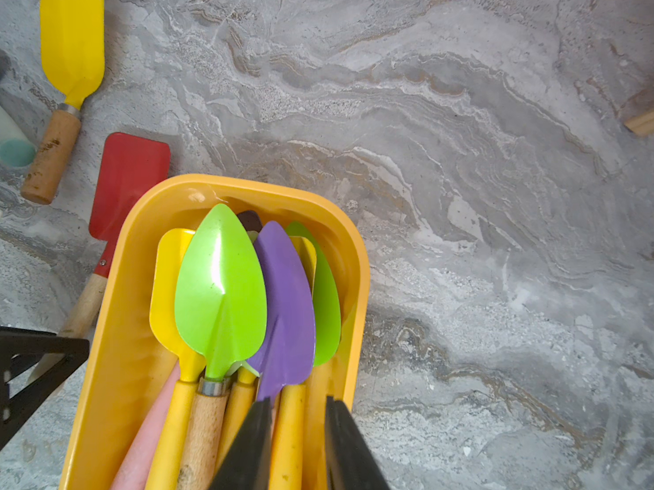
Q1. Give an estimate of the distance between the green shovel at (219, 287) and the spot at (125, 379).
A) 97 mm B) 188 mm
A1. A

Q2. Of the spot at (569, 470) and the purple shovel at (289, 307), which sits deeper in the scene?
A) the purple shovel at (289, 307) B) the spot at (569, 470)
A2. B

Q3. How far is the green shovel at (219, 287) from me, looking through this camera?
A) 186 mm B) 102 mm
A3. A

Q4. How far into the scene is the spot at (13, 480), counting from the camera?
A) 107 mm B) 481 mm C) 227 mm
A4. C

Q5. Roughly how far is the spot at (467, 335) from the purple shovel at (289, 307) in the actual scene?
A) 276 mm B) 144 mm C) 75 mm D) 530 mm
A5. B

